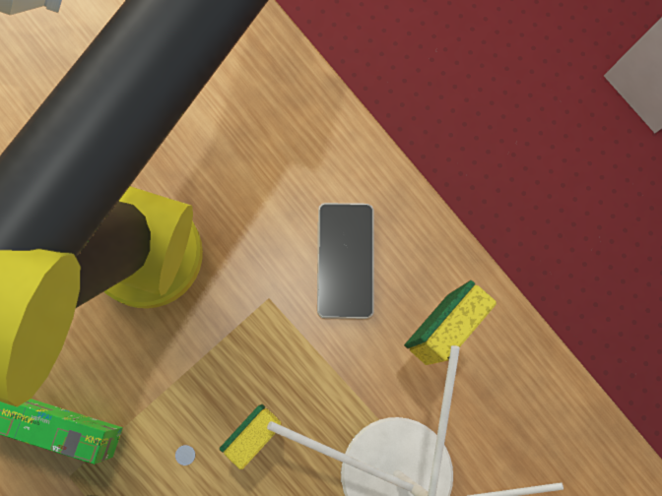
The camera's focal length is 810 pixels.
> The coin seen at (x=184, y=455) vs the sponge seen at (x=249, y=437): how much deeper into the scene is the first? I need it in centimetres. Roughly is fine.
18
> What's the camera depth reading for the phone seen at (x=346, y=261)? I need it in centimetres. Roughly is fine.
100
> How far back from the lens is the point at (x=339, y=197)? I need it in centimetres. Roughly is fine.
102
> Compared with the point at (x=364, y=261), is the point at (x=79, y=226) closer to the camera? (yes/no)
yes
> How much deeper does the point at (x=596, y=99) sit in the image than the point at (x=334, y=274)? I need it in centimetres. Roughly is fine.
96
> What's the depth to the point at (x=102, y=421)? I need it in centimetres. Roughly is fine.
95
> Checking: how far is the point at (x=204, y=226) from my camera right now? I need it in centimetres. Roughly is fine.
101
